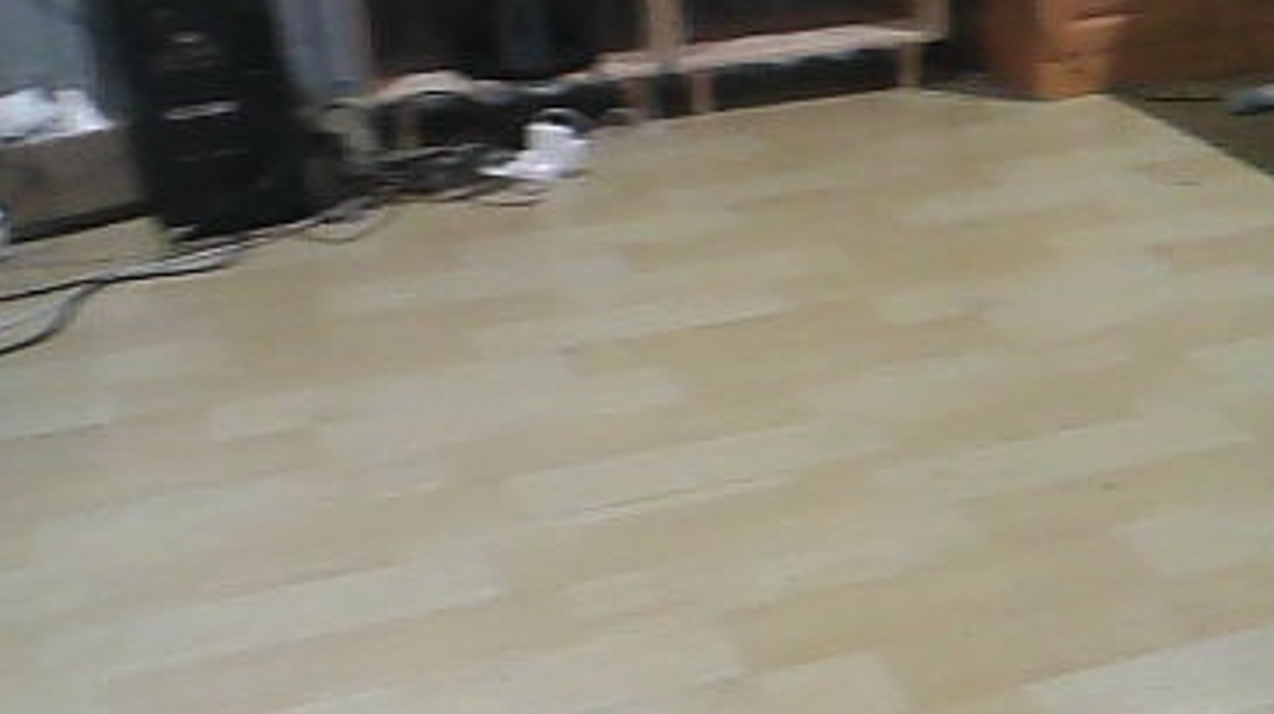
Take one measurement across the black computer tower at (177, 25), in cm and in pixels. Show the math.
Actual span ~ 27.1 cm
Edges: (99, 45), (269, 2)
Span in the image = sqrt((269 - 99)**2 + (45 - 2)**2) = 175 px
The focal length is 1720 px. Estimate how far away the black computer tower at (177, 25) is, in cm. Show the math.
Distance from the camera = focal length * actual span / span in the image = 1720 * 27.1 / 175 = 266.4 cm
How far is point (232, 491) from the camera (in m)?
2.14
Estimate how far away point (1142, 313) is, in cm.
252.6
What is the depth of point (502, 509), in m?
2.07
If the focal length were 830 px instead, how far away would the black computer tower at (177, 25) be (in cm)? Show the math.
Distance from the camera = focal length * actual span / span in the image = 830 * 27.1 / 175 = 128.5 cm
